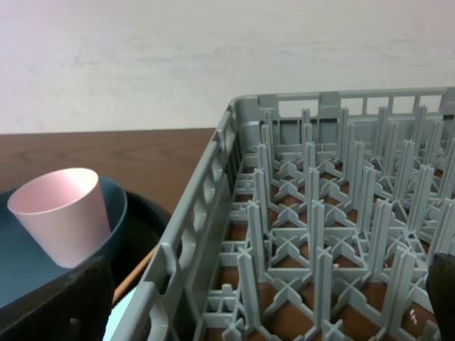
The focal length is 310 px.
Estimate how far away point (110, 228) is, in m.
0.342
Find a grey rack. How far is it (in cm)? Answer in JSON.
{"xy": [337, 190], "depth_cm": 38.3}
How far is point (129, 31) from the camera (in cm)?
54.9
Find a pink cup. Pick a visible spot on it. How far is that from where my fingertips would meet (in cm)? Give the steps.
Where the fingertips would meet: at (270, 281), depth ≈ 9.5 cm
Pink cup: at (75, 222), depth ≈ 28.4 cm
Ahead = object depth − fingertip depth = 28.4 − 9.5 = 18.9 cm
Right of the fingertips ≈ -18.2 cm
Down from the fingertips ≈ 1.5 cm
Straight-line distance = √(ahead² + right² + down²) = √(18.9² + (-18.2)² + 1.5²) = 26.3 cm
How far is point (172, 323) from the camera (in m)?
0.065
